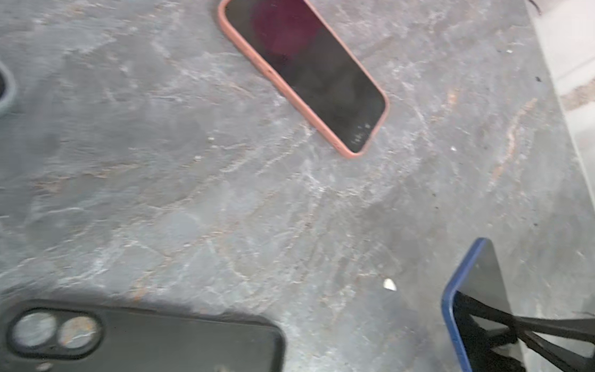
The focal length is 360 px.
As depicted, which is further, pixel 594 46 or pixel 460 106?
pixel 594 46

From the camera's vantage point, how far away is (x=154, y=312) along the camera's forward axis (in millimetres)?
220

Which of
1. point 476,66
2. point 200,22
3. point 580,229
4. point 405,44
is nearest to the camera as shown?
point 200,22

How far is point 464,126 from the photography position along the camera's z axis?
0.38 metres

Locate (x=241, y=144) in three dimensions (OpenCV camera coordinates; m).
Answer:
(-0.038, -0.028, 0.266)

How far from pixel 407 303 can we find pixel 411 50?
0.795 feet

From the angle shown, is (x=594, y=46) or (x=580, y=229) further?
(x=594, y=46)

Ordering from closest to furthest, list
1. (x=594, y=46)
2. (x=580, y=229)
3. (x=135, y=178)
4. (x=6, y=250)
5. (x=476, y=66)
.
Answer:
(x=6, y=250) → (x=135, y=178) → (x=476, y=66) → (x=580, y=229) → (x=594, y=46)

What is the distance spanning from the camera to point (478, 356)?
0.23 meters

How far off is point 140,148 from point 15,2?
0.313ft

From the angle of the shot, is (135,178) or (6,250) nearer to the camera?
(6,250)

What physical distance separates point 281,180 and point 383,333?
145mm

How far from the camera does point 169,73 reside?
0.833ft

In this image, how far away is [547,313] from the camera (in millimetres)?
388

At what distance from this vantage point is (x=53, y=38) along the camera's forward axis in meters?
0.23

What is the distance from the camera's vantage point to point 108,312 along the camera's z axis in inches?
8.35

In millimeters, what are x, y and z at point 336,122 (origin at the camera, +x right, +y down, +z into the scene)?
(34, -49, 295)

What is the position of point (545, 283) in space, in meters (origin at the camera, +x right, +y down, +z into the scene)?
(0.306, 0.112, 0.398)

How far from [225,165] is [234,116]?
0.04m

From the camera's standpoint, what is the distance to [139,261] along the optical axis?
224 millimetres

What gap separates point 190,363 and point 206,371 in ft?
0.04

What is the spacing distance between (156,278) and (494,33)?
47.8 centimetres

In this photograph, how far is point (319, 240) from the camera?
0.28 m
